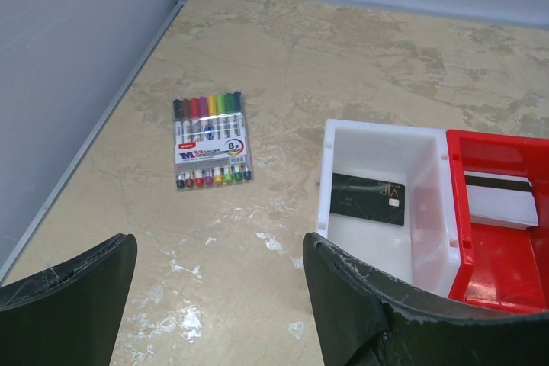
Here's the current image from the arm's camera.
<question>If this photo were rotated 90 degrees counterclockwise, would the white bin near (397, 154) end up nearer the bottom or top?</question>
<answer>top</answer>
<question>If a hand at the photo's centre reaches for the black card near (366, 198), does it go right or left?</question>
<answer>right</answer>
<question>Which side should I shove the black card near (366, 198) from, right or left, so it slides out of the frame across the more distant side edge?</question>
<answer>right</answer>
